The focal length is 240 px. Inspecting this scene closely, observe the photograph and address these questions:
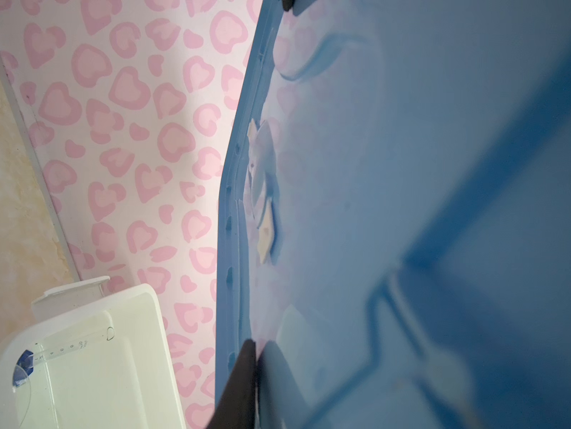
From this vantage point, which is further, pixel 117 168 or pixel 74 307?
pixel 117 168

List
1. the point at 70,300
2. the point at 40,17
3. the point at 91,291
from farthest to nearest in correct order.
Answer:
the point at 40,17
the point at 91,291
the point at 70,300

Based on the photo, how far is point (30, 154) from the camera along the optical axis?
40.3cm

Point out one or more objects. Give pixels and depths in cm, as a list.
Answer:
- blue-based cylinder (51, 353): 33.3 cm

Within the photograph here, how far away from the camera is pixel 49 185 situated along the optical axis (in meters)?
0.432

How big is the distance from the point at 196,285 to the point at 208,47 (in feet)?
1.468

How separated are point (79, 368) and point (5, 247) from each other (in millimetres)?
196

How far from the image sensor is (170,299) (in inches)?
19.38

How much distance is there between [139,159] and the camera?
0.455 meters

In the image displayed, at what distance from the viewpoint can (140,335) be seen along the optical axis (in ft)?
1.168

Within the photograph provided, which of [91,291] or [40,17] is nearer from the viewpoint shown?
[91,291]

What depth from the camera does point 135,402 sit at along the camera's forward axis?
34.6 centimetres

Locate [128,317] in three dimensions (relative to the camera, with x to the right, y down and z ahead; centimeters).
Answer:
(-24.3, 14.9, 35.4)

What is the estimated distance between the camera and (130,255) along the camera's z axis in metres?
0.471

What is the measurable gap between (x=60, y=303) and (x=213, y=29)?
0.483 m

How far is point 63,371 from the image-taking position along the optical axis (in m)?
0.334

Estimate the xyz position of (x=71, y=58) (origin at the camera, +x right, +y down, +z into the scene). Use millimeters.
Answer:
(-397, -270, 419)

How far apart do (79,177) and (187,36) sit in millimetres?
330
